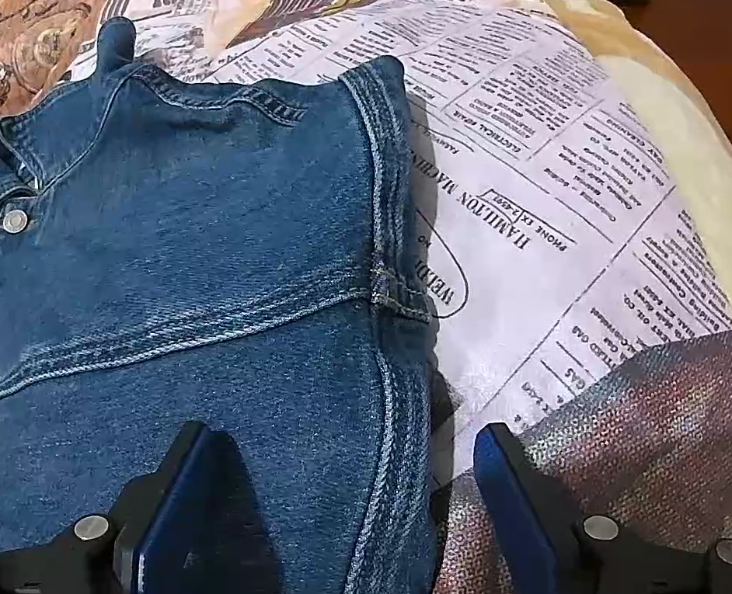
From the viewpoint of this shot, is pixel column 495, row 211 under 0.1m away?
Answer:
no
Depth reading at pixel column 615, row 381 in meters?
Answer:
~0.116m
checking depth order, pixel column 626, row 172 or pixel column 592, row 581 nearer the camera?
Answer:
pixel column 592, row 581
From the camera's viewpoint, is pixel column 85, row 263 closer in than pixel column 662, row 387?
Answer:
no
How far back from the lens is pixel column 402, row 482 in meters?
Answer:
~0.108m
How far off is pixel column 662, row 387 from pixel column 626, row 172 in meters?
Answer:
~0.082m
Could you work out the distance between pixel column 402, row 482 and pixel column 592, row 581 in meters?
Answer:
~0.054m
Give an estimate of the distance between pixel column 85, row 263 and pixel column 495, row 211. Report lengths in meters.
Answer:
~0.159m
